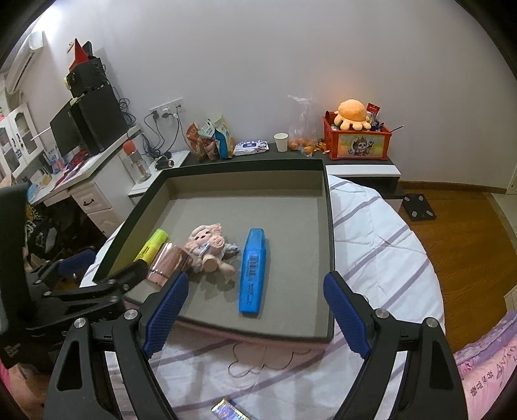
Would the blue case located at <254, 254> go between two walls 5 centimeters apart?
Yep
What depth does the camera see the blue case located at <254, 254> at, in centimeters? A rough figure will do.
22 centimeters
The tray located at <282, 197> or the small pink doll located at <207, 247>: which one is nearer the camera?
The small pink doll
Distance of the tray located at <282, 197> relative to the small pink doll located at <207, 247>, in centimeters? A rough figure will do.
15 centimeters
